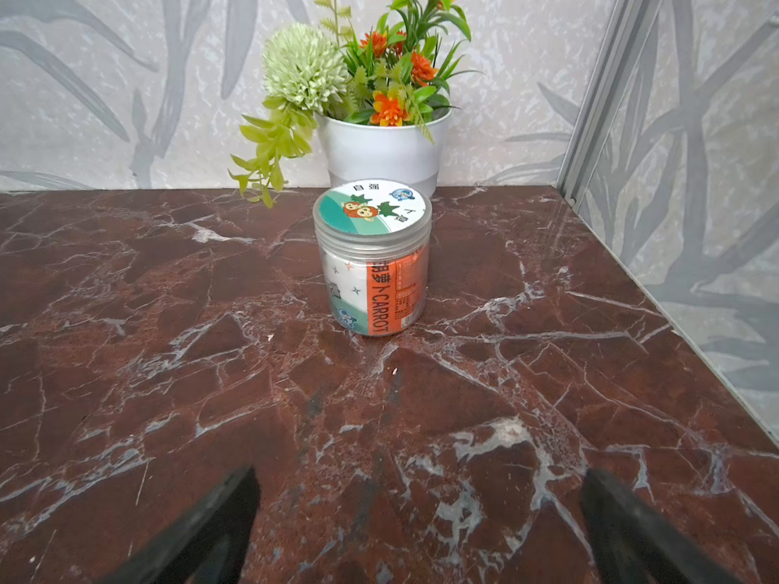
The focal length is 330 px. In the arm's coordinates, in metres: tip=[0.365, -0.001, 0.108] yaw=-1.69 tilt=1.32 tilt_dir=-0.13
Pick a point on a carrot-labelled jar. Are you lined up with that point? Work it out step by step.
Carrot-labelled jar: at (370, 215)
Where the gripper would land if lowered vertically: (404, 573)
Gap right in the picture ~ -0.027 m
Gap up in the picture ~ 0.164 m
Picture right, in the arm's axes = (cos(yaw), sin(yaw)) = (cos(-1.69), sin(-1.69)) = (-0.119, -0.993)
Picture up, in the arm's axes = (-sin(yaw), cos(yaw)) = (0.993, -0.119)
Move = gap right * picture right + gap up * picture up = -0.027 * (-0.119, -0.993) + 0.164 * (0.993, -0.119) = (0.166, 0.007) m
Goal = tip + move = (0.365, -0.001) + (0.166, 0.007) = (0.531, 0.006) m
Length of the move = sqrt(0.166**2 + 0.007**2) = 0.166 m
Lined up (within 0.02 m)? 0.166 >= 0.02, so no
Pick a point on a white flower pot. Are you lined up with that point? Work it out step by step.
White flower pot: at (389, 153)
Where the gripper would land if lowered vertically: (404, 573)
Gap right in the picture ~ -0.017 m
Gap up in the picture ~ 0.242 m
Picture right, in the arm's axes = (cos(yaw), sin(yaw)) = (cos(-1.69), sin(-1.69)) = (-0.119, -0.993)
Picture up, in the arm's axes = (-sin(yaw), cos(yaw)) = (0.993, -0.119)
Move = gap right * picture right + gap up * picture up = -0.017 * (-0.119, -0.993) + 0.242 * (0.993, -0.119) = (0.242, -0.012) m
Goal = tip + move = (0.365, -0.001) + (0.242, -0.012) = (0.607, -0.013) m
Length of the move = sqrt(0.242**2 + (-0.012)**2) = 0.242 m
Lined up (within 0.02 m)? 0.242 >= 0.02, so no
